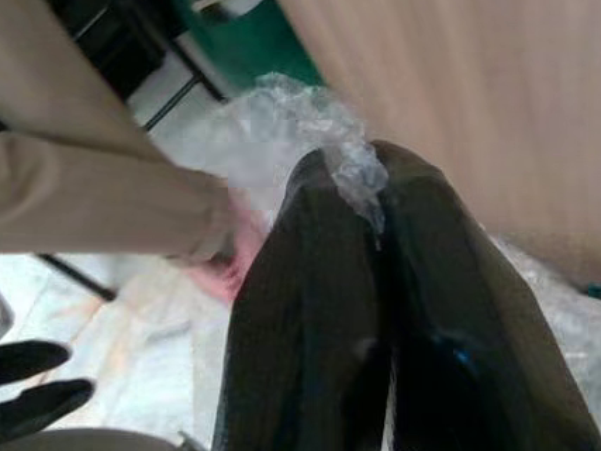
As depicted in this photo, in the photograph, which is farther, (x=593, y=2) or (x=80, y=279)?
(x=80, y=279)

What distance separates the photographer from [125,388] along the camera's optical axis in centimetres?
104.6

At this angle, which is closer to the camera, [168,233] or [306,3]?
[306,3]

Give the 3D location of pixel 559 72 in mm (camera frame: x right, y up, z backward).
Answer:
(169, 99, -361)

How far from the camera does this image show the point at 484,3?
0.362 meters

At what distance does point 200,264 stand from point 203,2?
0.470 m

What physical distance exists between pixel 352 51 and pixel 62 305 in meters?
0.908

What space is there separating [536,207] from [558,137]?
151 mm

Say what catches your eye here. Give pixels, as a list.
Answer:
- crinkled wrap [290, 120]

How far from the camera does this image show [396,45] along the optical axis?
516 millimetres

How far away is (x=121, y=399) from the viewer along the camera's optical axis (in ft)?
3.405

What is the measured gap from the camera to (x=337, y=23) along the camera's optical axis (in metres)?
0.581

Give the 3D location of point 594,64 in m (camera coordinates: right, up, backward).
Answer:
(0.175, 0.096, -0.329)

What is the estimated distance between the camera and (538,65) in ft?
1.223

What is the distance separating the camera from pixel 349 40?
1.952 ft

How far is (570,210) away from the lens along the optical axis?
1.661ft

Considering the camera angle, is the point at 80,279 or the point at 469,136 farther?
the point at 80,279

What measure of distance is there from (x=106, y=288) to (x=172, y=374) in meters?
0.250
